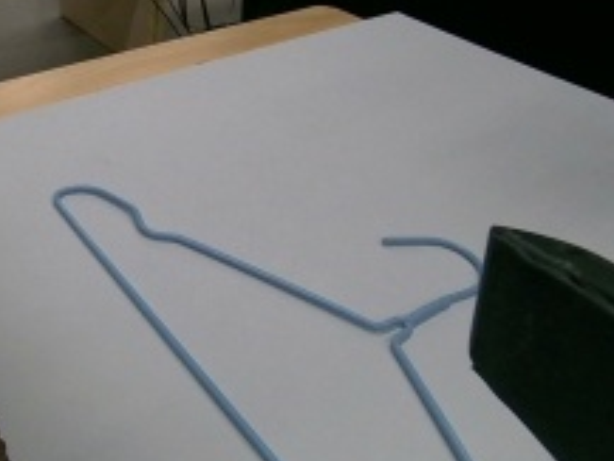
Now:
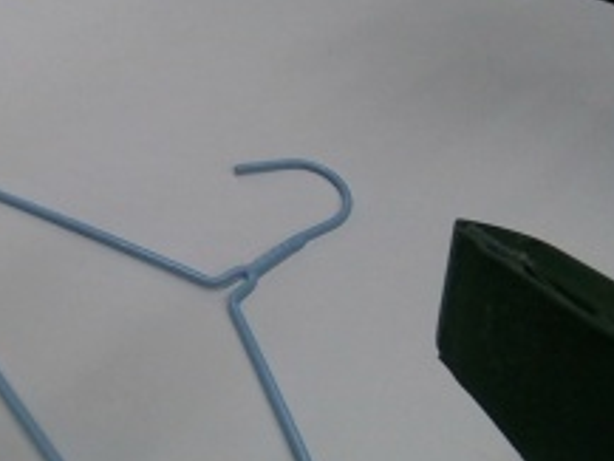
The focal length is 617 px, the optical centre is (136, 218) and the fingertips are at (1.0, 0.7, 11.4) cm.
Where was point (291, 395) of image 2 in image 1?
[455, 424]
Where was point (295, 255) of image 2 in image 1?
[444, 313]
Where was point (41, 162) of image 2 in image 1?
[218, 220]
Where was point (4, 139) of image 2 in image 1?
[185, 199]
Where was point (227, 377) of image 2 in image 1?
[398, 404]
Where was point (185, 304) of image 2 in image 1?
[354, 343]
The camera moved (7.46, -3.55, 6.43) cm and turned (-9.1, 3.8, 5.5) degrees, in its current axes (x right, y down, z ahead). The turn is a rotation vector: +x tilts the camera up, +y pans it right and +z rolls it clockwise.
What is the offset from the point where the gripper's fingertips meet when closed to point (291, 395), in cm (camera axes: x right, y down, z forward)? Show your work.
Match in image 1: (455, 424)
Lens distortion: small
Without the rotation = (455, 424) rotated by (9.1, -3.8, -5.5) degrees = (407, 288)
Disparity in x = 407 - 291 = 116 px
Pixels from centre = 407 - 136 = 271 px
Depth = (focal length * move right - pixels from centre * move ahead) / disparity = (617 * 7.46 - 271 * 6.43) / 116 = (4602.82 - 1742.53) / 116 = 2860.29 / 116 = 24.7 cm
Right of the camera = (x - centre x) * depth / focal length = (291 - 136) * 24.7 / 617 = 6.2 cm
Down from the camera = (y - centre y) * depth / focal length = (395 - 218) * 24.7 / 617 = 7.1 cm
Offset = (right, down, depth) - fingertips = (6.2, 7.1, 24.7) - (1.0, 0.7, 11.4) = (5.2, 6.4, 13.3) cm
Is that point where the fingertips would close? no
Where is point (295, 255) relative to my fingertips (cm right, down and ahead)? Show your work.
Match in image 1: (444, 313)
Lens distortion: small
Without the rotation = (444, 313) rotated by (9.1, -3.8, -5.5) degrees = (395, 186)
Disparity in x = 395 - 295 = 100 px
Pixels from centre = 395 - 136 = 259 px
Depth = (focal length * move right - pixels from centre * move ahead) / disparity = (617 * 7.46 - 259 * 6.43) / 100 = (4602.82 - 1665.37) / 100 = 2937.45 / 100 = 29.4 cm
Right of the camera = (x - centre x) * depth / focal length = (295 - 136) * 29.4 / 617 = 7.6 cm
Down from the camera = (y - centre y) * depth / focal length = (255 - 218) * 29.4 / 617 = 1.8 cm
Offset = (right, down, depth) - fingertips = (7.6, 1.8, 29.4) - (1.0, 0.7, 11.4) = (6.6, 1.1, 18.0) cm
Is that point where the fingertips would close? no
